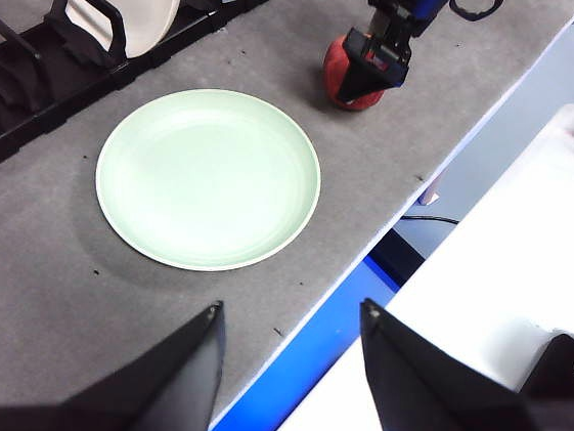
TCP approach distance the green plate at [209, 174]: 31.5 cm
TCP approach distance the rack at [23, 85]: 34.3 cm
shift to point the jaws at the rack at [23, 85]: left: 25.5 cm, up: 3.8 cm
